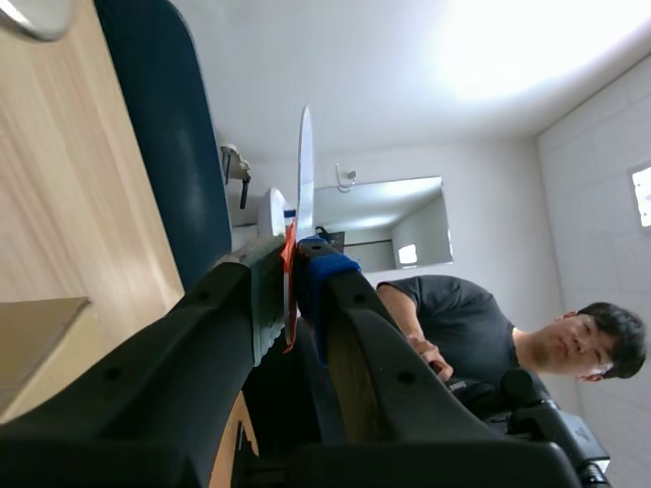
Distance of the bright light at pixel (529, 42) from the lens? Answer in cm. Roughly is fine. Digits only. 172
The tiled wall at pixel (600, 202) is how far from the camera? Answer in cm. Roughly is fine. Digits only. 236
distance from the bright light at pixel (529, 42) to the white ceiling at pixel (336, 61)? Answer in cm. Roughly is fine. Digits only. 85
